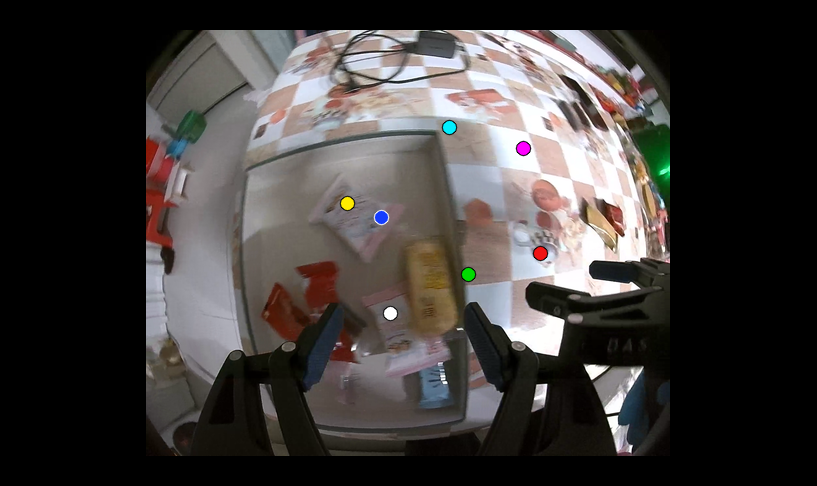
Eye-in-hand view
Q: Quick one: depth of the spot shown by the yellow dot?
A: 16.8 centimeters
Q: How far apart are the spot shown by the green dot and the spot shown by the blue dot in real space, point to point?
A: 10.0 centimeters
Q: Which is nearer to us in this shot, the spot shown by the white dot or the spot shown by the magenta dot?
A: the spot shown by the white dot
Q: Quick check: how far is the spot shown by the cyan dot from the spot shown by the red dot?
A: 18.1 centimeters
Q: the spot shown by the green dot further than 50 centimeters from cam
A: no
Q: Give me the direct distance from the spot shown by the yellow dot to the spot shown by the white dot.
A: 10.1 centimeters
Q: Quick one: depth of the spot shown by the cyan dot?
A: 20.1 centimeters
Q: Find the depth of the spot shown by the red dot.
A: 19.4 centimeters
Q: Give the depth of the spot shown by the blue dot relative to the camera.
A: 17.0 centimeters
